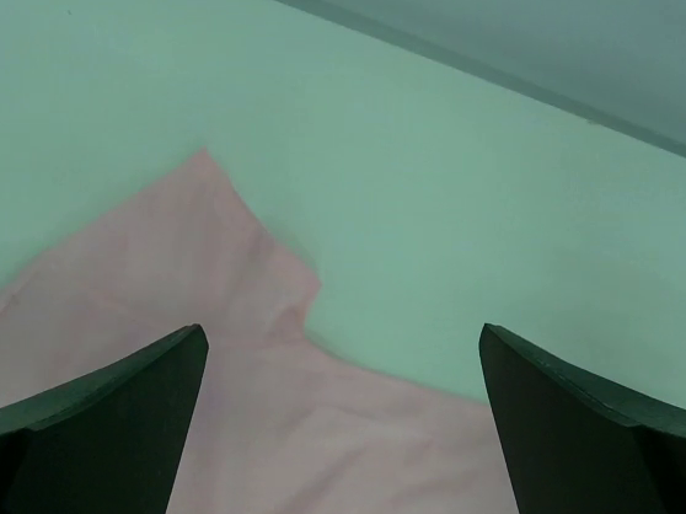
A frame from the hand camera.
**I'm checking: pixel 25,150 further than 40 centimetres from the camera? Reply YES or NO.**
NO

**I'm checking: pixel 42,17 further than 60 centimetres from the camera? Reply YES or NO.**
NO

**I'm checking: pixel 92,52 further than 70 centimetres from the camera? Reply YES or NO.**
NO

